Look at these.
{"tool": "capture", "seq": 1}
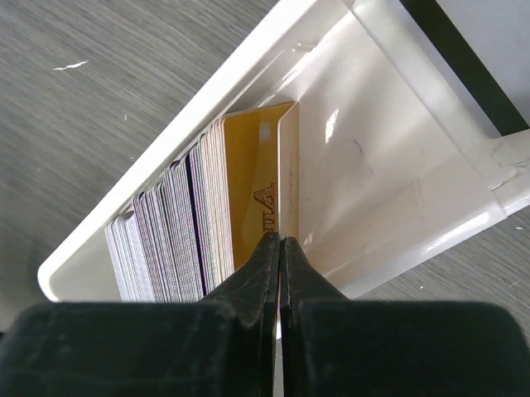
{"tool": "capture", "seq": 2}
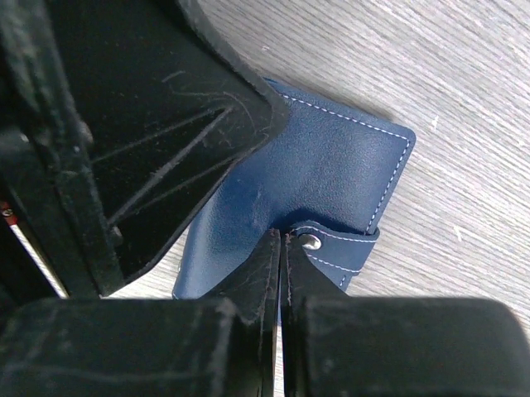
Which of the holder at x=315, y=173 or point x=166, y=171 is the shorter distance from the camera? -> Point x=166, y=171
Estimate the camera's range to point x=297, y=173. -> 142mm
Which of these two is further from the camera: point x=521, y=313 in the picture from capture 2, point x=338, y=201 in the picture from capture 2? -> Point x=521, y=313 in the picture from capture 2
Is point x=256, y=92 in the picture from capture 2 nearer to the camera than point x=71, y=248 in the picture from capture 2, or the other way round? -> Point x=71, y=248 in the picture from capture 2
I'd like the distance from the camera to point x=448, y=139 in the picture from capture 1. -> 160mm
